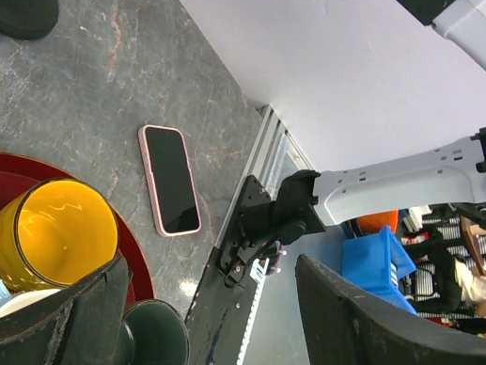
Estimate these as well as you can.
**Question:** the phone near [175, 207] vs the dark green cup near [151, 350], which is further away
Options: the phone | the dark green cup
**Answer:** the phone

**Question:** Measure the phone near [175, 207] for me, longest side.
Options: 0.152 metres | 0.493 metres | 0.274 metres
**Answer:** 0.152 metres

**Question:** Any idea how far the yellow cup near [54, 235] is from the dark green cup near [151, 350]?
Options: 0.078 metres | 0.298 metres | 0.040 metres | 0.152 metres
**Answer:** 0.152 metres

